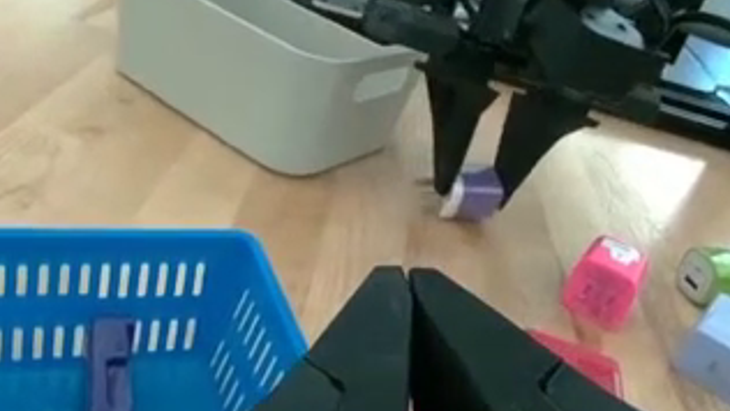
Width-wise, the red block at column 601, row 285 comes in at 3.3 centimetres.
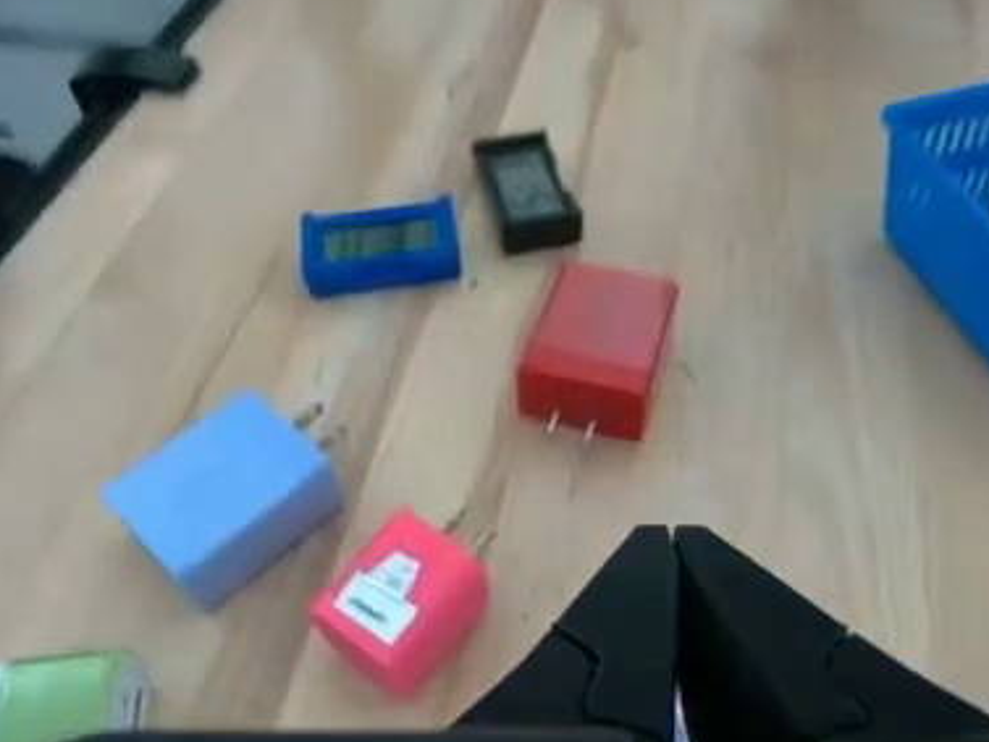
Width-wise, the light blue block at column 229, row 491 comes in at 5.5 centimetres.
